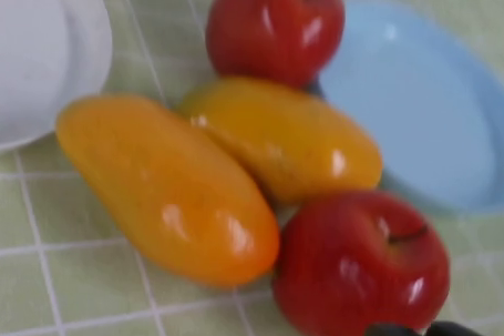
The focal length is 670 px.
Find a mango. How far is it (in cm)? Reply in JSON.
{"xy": [191, 210], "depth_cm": 29.0}
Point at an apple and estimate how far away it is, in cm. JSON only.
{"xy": [362, 263], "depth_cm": 29.2}
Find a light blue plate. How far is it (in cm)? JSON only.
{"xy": [442, 119], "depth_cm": 49.3}
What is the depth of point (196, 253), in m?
0.29
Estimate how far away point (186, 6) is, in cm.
43.9
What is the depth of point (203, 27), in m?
0.43
